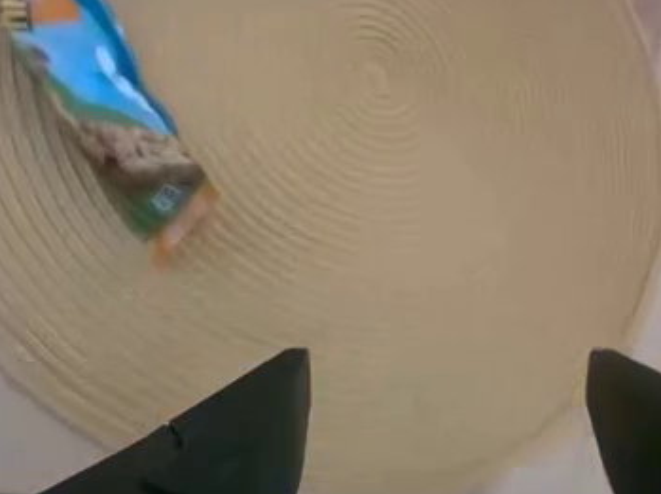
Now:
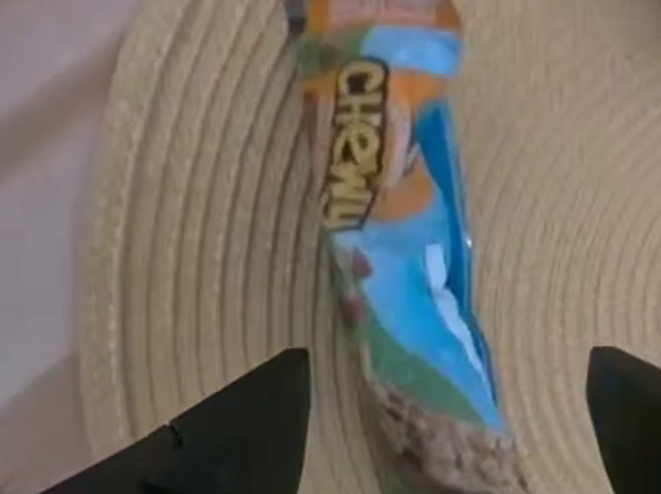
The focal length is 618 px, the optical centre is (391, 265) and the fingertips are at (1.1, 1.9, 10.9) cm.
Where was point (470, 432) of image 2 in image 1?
[142, 132]
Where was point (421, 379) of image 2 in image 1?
[107, 115]
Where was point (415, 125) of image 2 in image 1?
out of view
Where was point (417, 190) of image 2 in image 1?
[63, 4]
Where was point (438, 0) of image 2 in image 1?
out of view
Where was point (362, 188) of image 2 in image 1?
out of view
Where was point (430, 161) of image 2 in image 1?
out of view
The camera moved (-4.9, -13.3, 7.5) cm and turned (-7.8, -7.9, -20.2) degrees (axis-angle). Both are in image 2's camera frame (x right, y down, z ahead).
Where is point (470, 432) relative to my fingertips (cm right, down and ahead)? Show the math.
Match in image 1: (142, 132)
Lens distortion: small
With the camera's turn undone = (142, 132) rotated by (7.8, 7.9, 20.2) degrees = (301, -16)
Parallax in y = -16 − 432 = -448 px
Pixels from centre = -16 − 265 = -281 px
Depth = (focal length × move down − pixels from centre × move ahead) / parallax = (618 × (-13.3) − (-281) × 7.5) / (-448) = (-8219.4 − (-2107.5)) / (-448) = -6111.9 / (-448) = 13.6 cm
Right of the camera = (x − centre x) × depth / focal length = (470 − 391) × 13.6 / 618 = 1.7 cm
Down from the camera = (y − centre y) × depth / focal length = (432 − 265) × 13.6 / 618 = 3.7 cm
From the fingertips = (right, down, depth) − fingertips = (1.7, 3.7, 13.6) − (1.1, 1.9, 10.9) = (0.6, 1.8, 2.7) cm
Between the fingers? no
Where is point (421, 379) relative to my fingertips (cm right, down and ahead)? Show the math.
Match in image 1: (107, 115)
Lens distortion: small
With the camera's turn undone = (107, 115) rotated by (7.8, 7.9, 20.2) degrees = (274, -43)
Parallax in y = -43 − 379 = -422 px
Pixels from centre = -43 − 265 = -308 px
Depth = (focal length × move down − pixels from centre × move ahead) / parallax = (618 × (-13.3) − (-308) × 7.5) / (-422) = (-8219.4 − (-2310)) / (-422) = -5909.4 / (-422) = 14.0 cm
Right of the camera = (x − centre x) × depth / focal length = (421 − 391) × 14.0 / 618 = 0.7 cm
Down from the camera = (y − centre y) × depth / focal length = (379 − 265) × 14.0 / 618 = 2.6 cm
From the fingertips = (right, down, depth) − fingertips = (0.7, 2.6, 14.0) − (1.1, 1.9, 10.9) = (-0.4, 0.7, 3.1) cm
Between the fingers? no
